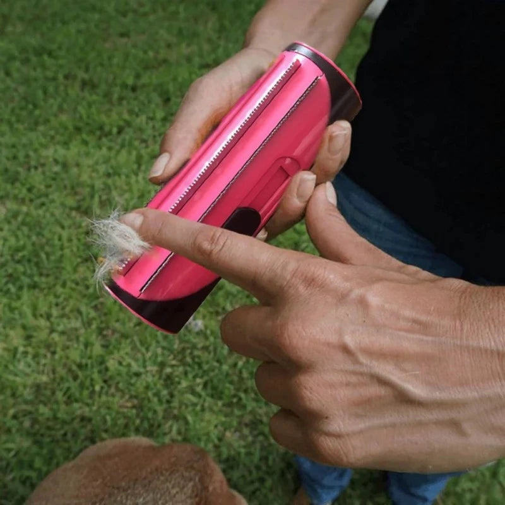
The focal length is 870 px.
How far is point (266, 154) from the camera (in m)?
0.433
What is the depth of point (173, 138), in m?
0.489
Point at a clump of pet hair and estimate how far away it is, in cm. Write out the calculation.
Position in the image: (115, 245)
Edge pixels: (102, 281), (118, 210)
Apparent size = √((118 − 102)² + (281 − 210)²) = 73 px
True size ≈ 3.5 cm
Distance from the camera = focal length × true size ÷ apparent size = 870 × 3.5 ÷ 73 = 41.7 cm
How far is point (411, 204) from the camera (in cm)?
52.3
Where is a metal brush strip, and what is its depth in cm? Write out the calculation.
Position in the image: (240, 170)
Edge pixels: (140, 291), (318, 77)
Apparent size = √((318 − 140)² + (291 − 77)²) = 278 px
True size ≈ 13.9 cm
Distance from the camera = focal length × true size ÷ apparent size = 870 × 13.9 ÷ 278 = 43.5 cm
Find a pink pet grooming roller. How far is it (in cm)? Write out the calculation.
Position in the image: (237, 178)
Edge pixels: (134, 312), (328, 60)
Apparent size = √((328 − 134)² + (312 − 60)²) = 318 px
True size ≈ 15.9 cm
Distance from the camera = focal length × true size ÷ apparent size = 870 × 15.9 ÷ 318 = 43.5 cm
